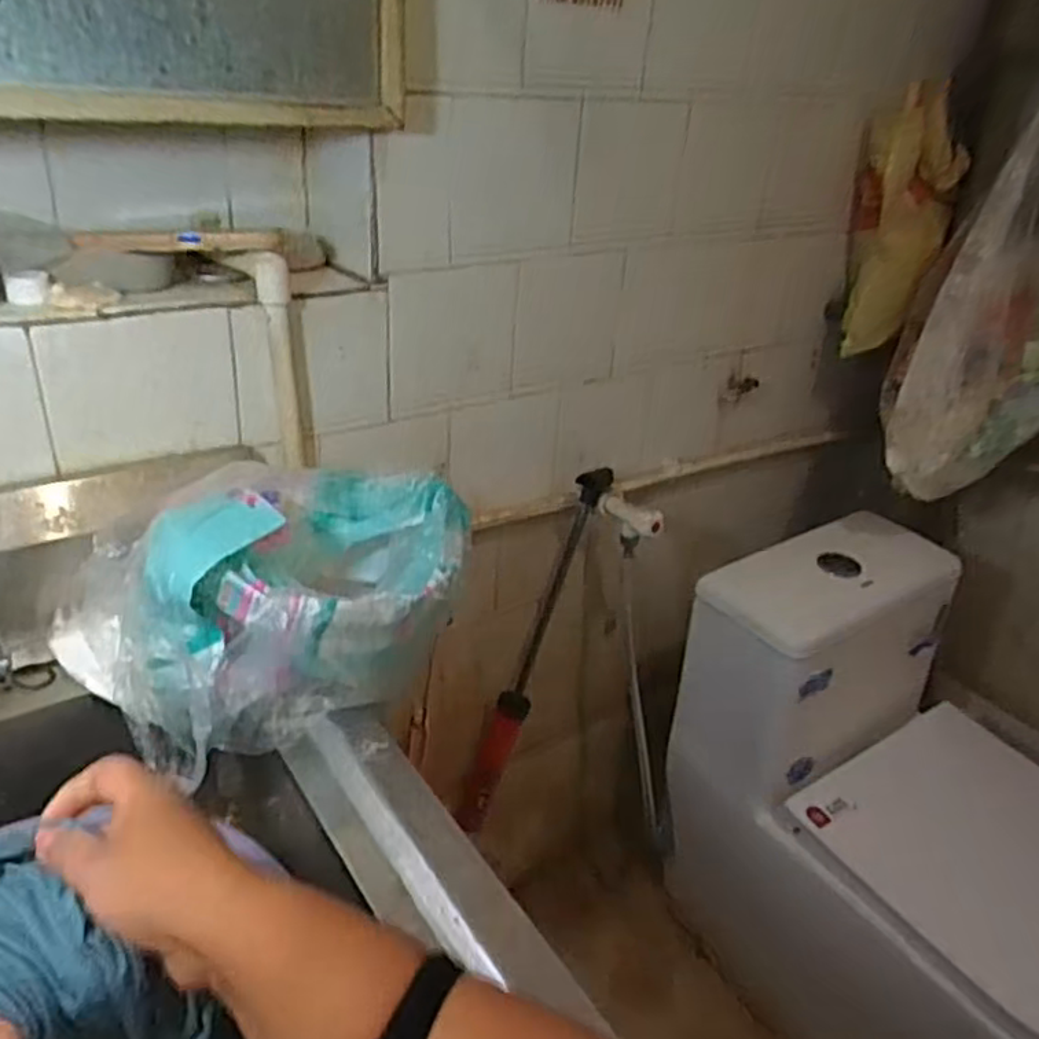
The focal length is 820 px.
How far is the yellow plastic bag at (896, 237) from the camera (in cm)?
111.8
